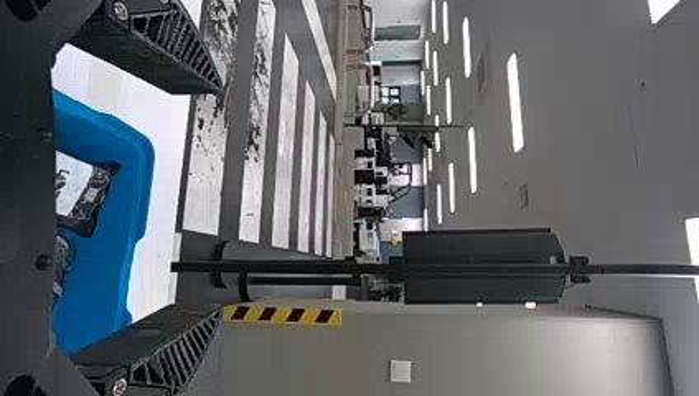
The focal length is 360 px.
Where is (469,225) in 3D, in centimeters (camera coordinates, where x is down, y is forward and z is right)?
(60.6, 750.3, 238.8)

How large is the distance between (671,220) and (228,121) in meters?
2.797

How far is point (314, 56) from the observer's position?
514.1 cm

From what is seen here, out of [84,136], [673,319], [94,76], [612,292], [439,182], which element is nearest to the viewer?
[84,136]

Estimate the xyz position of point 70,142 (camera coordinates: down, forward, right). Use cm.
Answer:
(-5.8, 38.4, -30.9)

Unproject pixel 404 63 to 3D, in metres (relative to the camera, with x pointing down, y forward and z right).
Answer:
(-3.738, 10.049, 1.395)

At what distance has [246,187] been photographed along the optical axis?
2.772 meters

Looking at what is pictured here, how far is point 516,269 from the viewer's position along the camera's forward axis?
153.8 centimetres

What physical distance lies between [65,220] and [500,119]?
5676 millimetres

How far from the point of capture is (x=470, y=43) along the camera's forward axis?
7246 millimetres

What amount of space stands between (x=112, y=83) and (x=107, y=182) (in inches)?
6.19

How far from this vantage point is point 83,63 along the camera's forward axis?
423 millimetres

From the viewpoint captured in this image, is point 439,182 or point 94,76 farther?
point 439,182

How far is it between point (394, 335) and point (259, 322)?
87.7 cm

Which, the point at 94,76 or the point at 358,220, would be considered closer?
the point at 94,76

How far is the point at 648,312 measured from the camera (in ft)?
7.286

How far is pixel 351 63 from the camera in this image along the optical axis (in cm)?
842.8

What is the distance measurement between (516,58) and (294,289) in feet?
13.331

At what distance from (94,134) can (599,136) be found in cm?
325.6

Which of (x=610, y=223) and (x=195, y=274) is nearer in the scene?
(x=195, y=274)

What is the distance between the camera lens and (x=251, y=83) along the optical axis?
2.865m

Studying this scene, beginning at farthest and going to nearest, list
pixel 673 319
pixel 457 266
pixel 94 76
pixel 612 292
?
pixel 612 292
pixel 673 319
pixel 457 266
pixel 94 76

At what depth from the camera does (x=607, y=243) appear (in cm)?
264.5
